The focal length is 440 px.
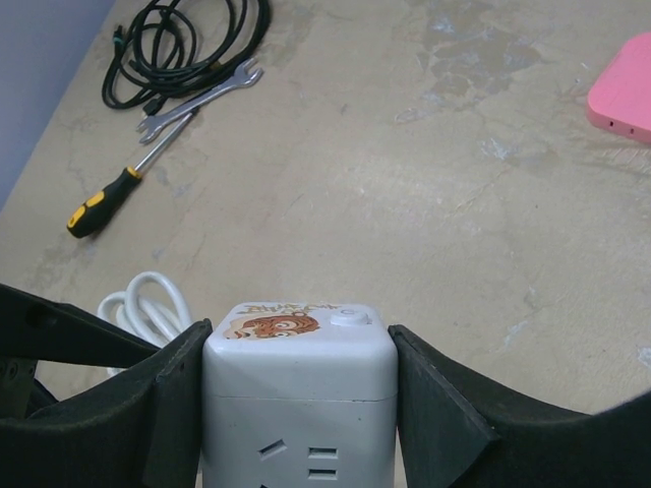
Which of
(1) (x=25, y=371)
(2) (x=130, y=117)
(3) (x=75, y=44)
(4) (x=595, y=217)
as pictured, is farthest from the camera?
(3) (x=75, y=44)

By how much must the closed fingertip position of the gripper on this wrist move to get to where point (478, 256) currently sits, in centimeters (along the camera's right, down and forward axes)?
(11.3, -1.9, 16.1)

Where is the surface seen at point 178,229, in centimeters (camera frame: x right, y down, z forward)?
(-14.9, -1.5, 44.1)

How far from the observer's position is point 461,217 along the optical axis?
12.69 inches

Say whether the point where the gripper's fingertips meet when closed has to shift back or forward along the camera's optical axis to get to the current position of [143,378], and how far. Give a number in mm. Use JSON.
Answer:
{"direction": "back", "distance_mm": 57}

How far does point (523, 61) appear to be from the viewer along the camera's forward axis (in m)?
0.341

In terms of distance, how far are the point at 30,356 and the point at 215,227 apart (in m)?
0.298

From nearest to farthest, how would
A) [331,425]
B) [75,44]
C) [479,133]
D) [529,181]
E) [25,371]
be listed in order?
[331,425] < [25,371] < [529,181] < [479,133] < [75,44]

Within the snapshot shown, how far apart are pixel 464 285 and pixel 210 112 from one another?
329 millimetres

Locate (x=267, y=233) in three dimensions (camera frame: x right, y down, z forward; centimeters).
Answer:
(-5.3, -0.9, 39.2)

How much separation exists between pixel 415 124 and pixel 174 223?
10.00 inches

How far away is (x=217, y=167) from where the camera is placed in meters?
0.446

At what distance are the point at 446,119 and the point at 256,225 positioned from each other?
0.601 ft

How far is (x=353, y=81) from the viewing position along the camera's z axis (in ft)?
1.331

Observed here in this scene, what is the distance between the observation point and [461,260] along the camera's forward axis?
0.312 m

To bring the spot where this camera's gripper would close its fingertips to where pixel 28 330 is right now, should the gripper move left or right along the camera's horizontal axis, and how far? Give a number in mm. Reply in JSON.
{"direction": "left", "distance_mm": 80}

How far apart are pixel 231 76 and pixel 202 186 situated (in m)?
0.129

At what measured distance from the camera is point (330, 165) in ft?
1.269

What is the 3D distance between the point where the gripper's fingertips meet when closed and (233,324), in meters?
0.025

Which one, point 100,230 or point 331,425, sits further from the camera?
point 100,230

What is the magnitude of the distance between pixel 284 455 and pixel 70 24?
0.740m

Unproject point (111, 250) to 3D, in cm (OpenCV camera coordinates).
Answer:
(-23.6, 0.7, 47.6)

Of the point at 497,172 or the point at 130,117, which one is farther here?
the point at 130,117

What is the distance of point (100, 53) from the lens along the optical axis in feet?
2.054

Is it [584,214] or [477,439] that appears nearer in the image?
[477,439]

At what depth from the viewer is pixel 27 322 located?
127 mm

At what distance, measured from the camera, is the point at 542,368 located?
271 mm
